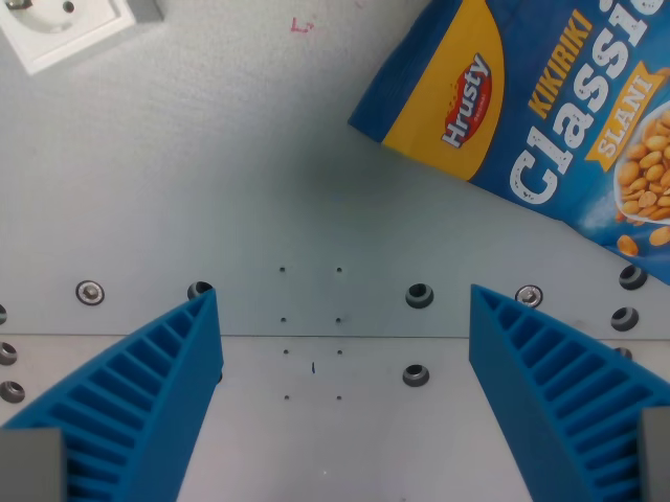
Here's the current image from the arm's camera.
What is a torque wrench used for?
Tightening bolts to a set torque

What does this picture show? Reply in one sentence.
A blue and yellow snack packet and a white power socket lie on a grey surface with holes in it, with the blue ribbed fingers of a gripper at the lower edges.

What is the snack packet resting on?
The packet is resting on the grey surface.

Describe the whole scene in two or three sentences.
The camera looks at a pale grey surface made of panels with a seam between them, dotted with small holes, screws and dark round fittings. A blue and yellow packet with a picture of peanuts is at the upper right, and part of a white power socket is at the upper left. Two blue ribbed gripper fingers reach in from the lower left and lower right.

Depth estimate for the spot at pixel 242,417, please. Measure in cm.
The depth is 44.3cm.

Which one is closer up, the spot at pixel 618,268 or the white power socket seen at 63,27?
The white power socket seen at 63,27, I think.

